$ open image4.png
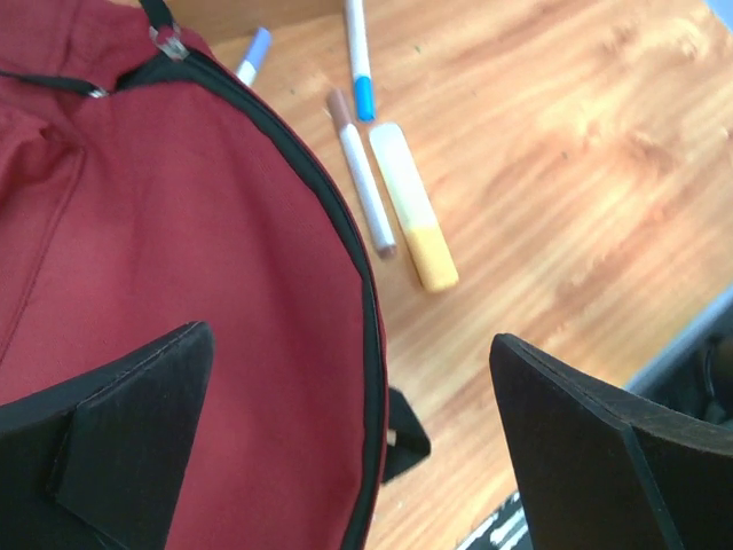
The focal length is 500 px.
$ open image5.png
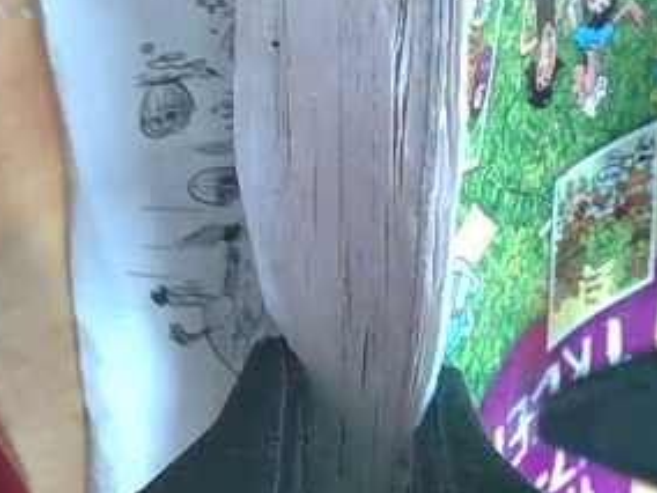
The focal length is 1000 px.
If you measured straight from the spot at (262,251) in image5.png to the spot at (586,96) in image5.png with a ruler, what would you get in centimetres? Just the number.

8

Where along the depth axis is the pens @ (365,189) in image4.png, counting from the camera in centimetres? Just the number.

33

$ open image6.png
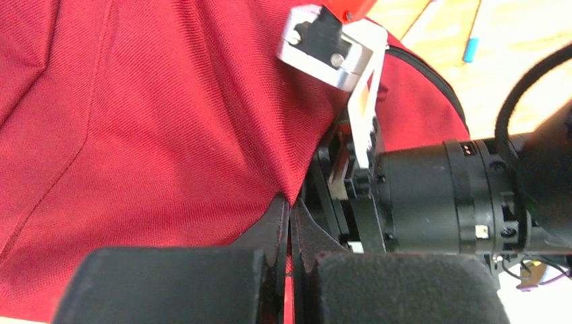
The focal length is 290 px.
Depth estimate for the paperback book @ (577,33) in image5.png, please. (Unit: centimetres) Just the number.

17

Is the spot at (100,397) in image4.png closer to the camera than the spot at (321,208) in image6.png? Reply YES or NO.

YES.

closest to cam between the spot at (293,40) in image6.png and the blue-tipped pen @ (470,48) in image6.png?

spot at (293,40) in image6.png

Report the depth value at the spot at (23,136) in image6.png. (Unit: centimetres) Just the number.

18

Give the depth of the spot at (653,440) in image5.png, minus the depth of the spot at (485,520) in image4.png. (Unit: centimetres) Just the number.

-12

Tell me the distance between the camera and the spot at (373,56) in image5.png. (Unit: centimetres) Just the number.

11

